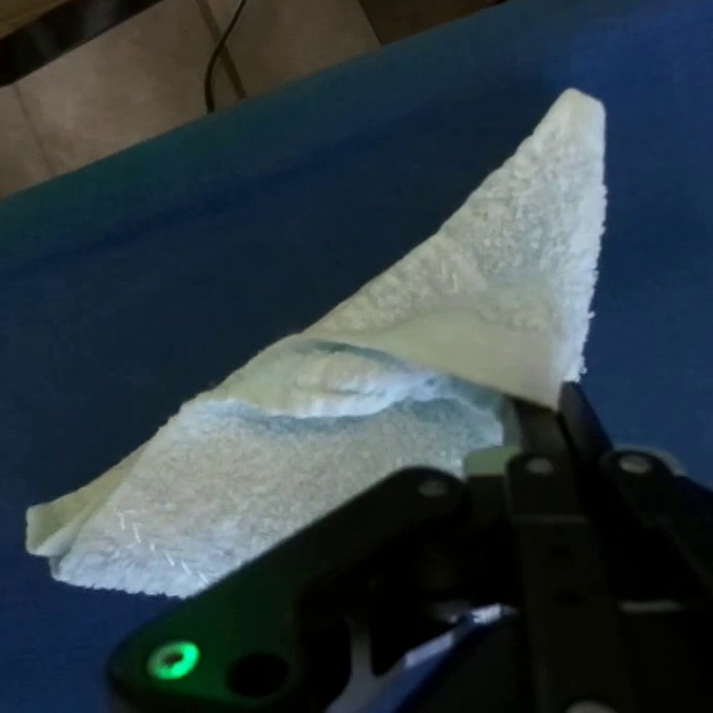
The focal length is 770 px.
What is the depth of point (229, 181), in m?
0.238
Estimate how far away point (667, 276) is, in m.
0.229
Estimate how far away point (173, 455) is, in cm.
20.4
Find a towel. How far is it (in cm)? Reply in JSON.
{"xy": [528, 240], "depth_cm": 18.1}
